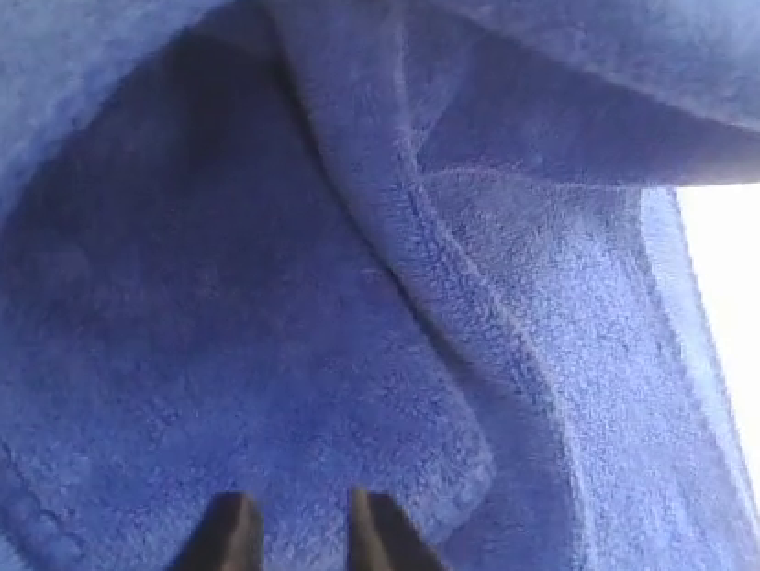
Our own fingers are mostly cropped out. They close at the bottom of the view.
To aim the arm at the blue towel at (296, 206), jog it 0.0 centimetres to the left and 2.8 centimetres up.
Moving straight along its axis, the tool tip reaches the level of the blue towel at (296, 206) after 8.3 centimetres.
